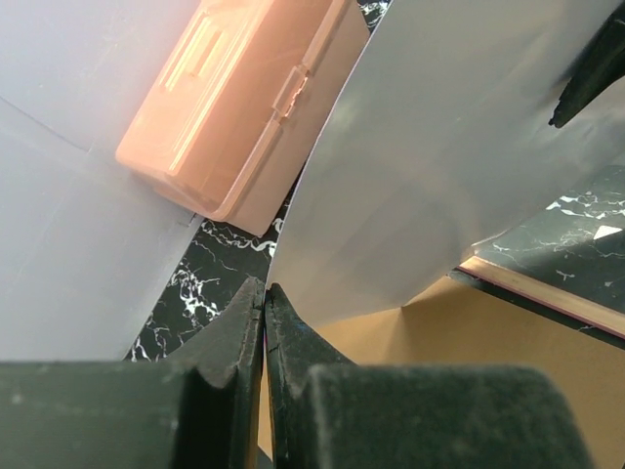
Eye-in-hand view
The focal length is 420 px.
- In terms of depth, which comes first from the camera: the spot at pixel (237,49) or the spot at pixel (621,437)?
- the spot at pixel (621,437)
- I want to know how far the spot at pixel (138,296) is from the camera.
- approx. 0.767 metres
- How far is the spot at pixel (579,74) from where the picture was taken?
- approx. 0.200 metres
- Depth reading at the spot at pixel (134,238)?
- approx. 0.733 metres
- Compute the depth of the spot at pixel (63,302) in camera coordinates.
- approx. 0.676 metres
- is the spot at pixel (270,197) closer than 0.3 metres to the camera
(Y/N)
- N
